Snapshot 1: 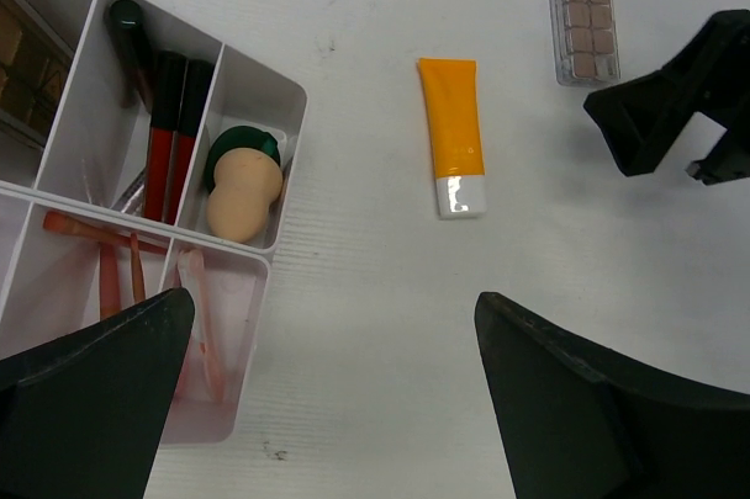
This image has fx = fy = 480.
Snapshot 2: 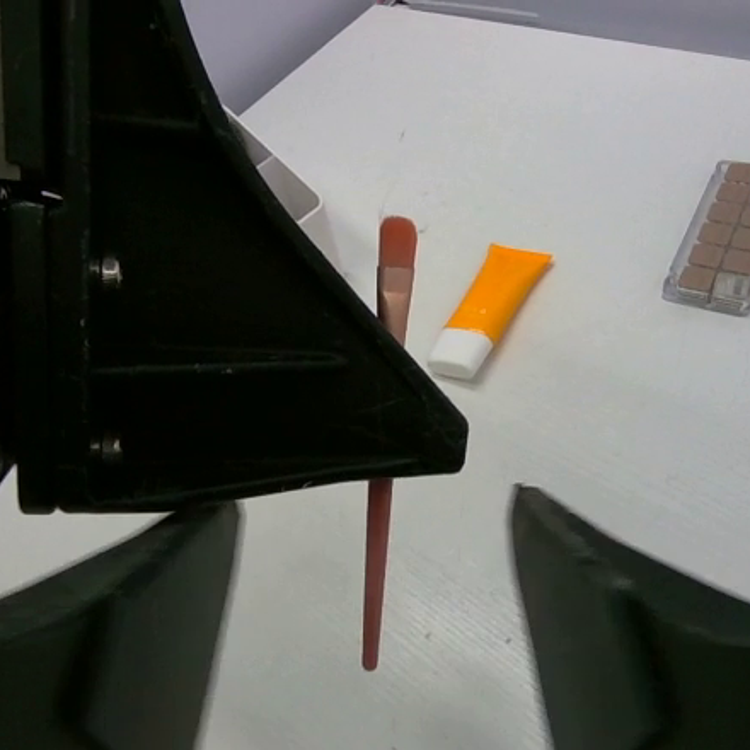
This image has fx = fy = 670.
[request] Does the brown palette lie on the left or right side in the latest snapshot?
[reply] Right
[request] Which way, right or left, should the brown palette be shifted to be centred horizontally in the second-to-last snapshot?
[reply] Right
